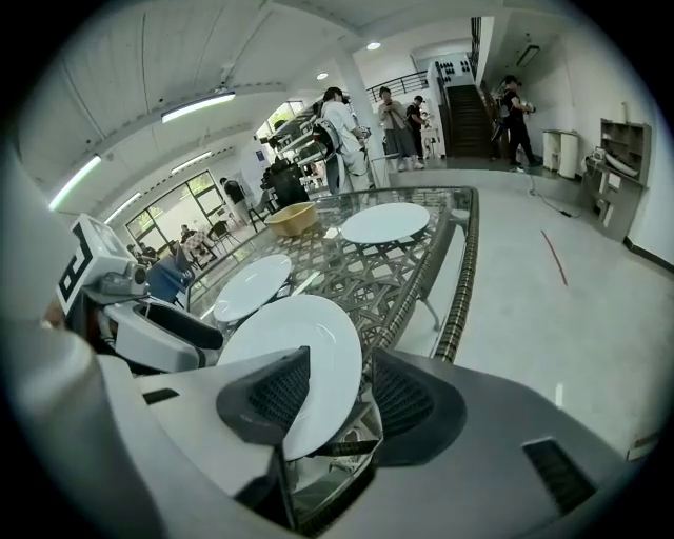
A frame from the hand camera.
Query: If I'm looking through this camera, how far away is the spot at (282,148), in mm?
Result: roughly 2824 mm
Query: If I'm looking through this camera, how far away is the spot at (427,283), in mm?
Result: roughly 162 mm
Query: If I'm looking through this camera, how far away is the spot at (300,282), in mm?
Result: roughly 244 mm
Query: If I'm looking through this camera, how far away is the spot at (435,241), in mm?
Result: roughly 210 mm
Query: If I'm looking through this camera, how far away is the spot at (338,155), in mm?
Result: roughly 1431 mm
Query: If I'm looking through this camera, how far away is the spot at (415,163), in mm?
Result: roughly 2431 mm
